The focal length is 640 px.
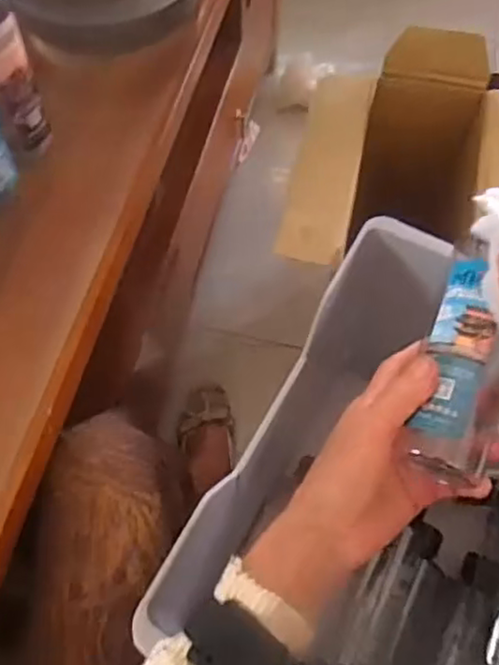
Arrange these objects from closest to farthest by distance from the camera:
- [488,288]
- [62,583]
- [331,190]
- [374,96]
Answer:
[488,288] → [62,583] → [331,190] → [374,96]

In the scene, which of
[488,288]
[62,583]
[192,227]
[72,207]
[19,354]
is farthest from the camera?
[192,227]

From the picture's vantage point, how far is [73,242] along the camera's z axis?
542mm

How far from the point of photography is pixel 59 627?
43.4 cm

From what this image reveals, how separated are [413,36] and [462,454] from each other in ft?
1.668

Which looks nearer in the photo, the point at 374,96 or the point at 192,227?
the point at 374,96

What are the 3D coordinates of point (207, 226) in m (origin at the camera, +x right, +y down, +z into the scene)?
(-0.064, -0.162, 0.964)

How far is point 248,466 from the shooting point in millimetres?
469

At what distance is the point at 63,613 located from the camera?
43.7 cm

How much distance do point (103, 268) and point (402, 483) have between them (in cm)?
28.0

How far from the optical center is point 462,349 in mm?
369

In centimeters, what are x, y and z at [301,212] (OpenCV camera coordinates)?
(5.2, -11.9, 63.0)

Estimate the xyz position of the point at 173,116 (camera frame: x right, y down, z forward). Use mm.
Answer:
(-72, -205, 593)

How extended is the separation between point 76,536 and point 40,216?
0.264 meters

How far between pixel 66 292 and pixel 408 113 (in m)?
0.441

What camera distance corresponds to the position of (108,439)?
48.4 cm

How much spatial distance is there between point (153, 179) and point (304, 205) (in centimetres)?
15.8

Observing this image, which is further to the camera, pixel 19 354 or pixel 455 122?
pixel 455 122

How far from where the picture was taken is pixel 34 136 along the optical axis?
0.514 m

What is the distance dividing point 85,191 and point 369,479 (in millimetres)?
358

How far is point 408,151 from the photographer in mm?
733

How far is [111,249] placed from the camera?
0.522 m

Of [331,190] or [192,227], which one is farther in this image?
[192,227]
